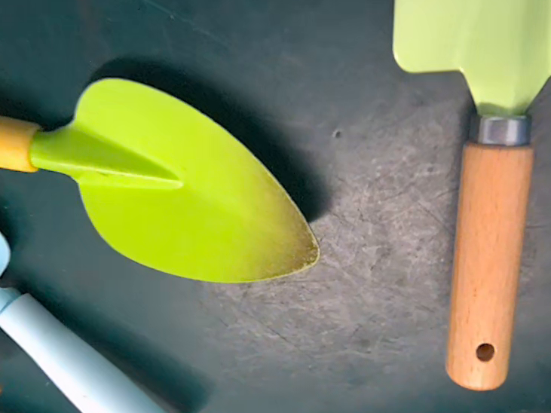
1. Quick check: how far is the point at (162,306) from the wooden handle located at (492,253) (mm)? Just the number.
150
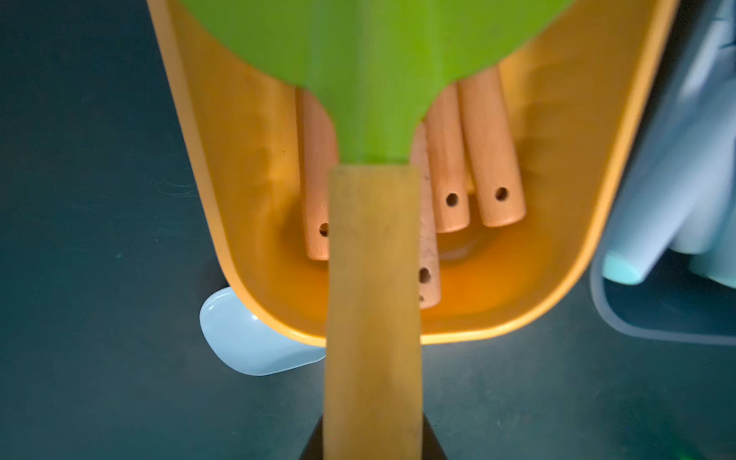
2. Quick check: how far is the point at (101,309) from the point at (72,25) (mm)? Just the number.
167
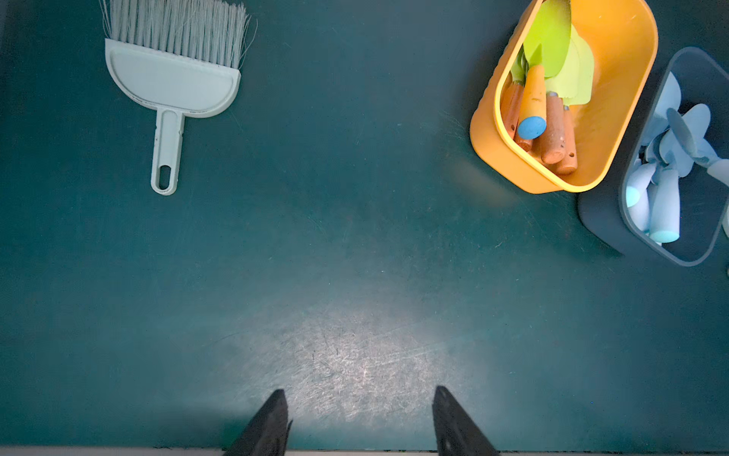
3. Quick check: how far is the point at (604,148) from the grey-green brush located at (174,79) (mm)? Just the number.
488
